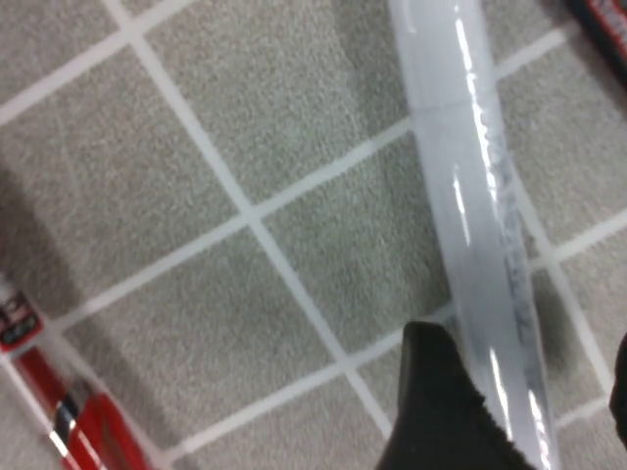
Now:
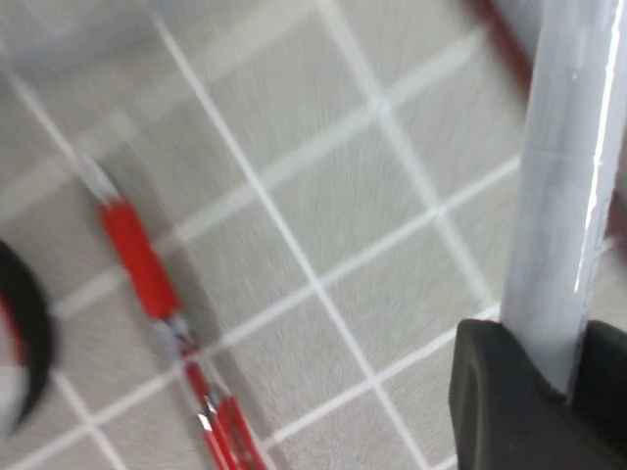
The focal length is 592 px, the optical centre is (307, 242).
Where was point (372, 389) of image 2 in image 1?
[343, 376]
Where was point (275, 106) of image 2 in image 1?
out of view
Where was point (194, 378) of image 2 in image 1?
[38, 373]
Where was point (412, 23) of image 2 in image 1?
out of view
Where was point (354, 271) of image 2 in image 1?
[318, 191]
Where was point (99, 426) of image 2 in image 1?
out of view
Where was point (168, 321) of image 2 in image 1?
out of view
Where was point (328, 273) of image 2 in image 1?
[271, 194]
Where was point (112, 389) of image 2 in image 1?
out of view
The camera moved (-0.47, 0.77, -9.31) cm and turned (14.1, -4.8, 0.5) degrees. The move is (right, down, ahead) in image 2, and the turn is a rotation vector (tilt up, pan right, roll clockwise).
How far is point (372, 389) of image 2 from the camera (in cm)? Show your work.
Same point in image 1: (343, 376)
Lens distortion: small
Corrected for the turn = (343, 376) rotated by (-14.1, 4.8, -0.5) degrees = (401, 543)
Shift in y = 543 - 389 = 154 px
Pixels from centre = 543 - 242 = 301 px
Depth = (focal length * move down - pixels from centre * move ahead) / shift = (592 * 0.77 - 301 * (-9.31)) / 154 = (455.84 - (-2802.31)) / 154 = 3258.15 / 154 = 21.2 cm
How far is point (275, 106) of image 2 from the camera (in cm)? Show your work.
Same point in image 1: out of view, so can't triangulate
Depth by eye ~ 19.2 cm
